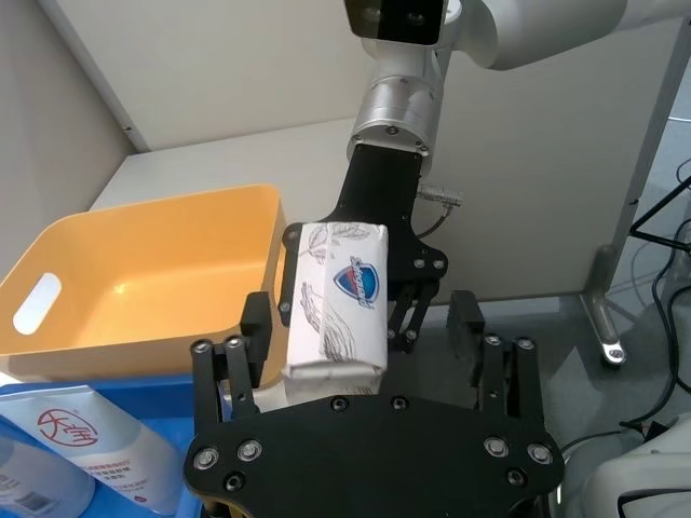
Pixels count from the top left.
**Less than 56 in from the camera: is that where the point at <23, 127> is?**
Yep

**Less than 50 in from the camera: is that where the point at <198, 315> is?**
Yep

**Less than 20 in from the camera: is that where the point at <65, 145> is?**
Nope

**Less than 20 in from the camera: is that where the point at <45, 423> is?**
Yep

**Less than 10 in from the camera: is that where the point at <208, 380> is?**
Yep

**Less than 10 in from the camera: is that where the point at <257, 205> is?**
Nope

